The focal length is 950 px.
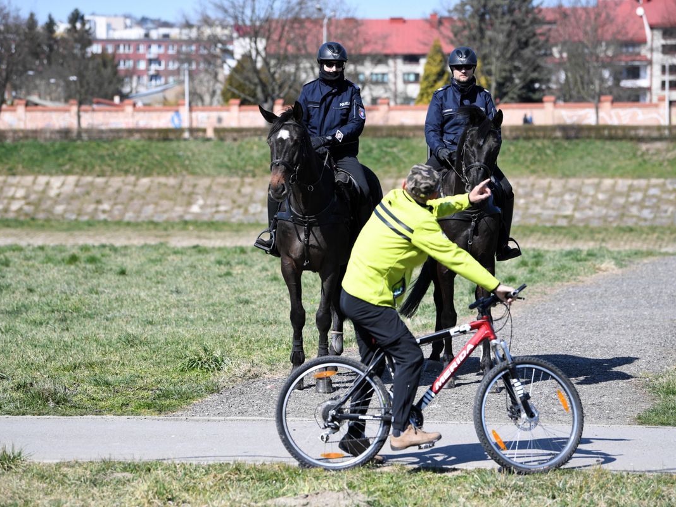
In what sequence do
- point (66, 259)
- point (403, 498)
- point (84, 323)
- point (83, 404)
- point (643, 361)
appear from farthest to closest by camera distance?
point (66, 259), point (84, 323), point (643, 361), point (83, 404), point (403, 498)

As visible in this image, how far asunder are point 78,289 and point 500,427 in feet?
34.1

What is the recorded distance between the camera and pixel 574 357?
34.7 feet

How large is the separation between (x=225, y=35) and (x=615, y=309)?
68.5 meters

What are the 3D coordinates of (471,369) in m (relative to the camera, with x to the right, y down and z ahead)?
(1.42, 1.23, 10.12)

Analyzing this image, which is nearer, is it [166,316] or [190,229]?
[166,316]

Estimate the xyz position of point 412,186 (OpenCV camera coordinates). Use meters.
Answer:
(0.51, -0.46, 6.54)

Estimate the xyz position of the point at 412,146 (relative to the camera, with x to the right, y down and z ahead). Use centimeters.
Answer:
(302, -432, 3858)

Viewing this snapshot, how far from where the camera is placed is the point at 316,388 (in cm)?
692

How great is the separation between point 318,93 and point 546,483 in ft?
17.3

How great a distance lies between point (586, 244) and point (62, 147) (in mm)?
23222

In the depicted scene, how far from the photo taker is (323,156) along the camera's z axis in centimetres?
969

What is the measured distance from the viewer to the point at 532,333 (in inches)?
473

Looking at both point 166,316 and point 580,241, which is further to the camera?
point 580,241

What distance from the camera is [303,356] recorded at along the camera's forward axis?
9448mm

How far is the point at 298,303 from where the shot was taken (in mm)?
9284

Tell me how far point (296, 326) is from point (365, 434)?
251cm

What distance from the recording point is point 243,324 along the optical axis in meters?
12.6

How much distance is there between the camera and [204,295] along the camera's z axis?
15.2m

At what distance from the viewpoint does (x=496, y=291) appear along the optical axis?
250 inches

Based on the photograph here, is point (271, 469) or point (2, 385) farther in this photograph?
point (2, 385)

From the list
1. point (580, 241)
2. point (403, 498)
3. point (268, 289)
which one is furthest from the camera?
point (580, 241)

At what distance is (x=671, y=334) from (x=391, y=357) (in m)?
6.26
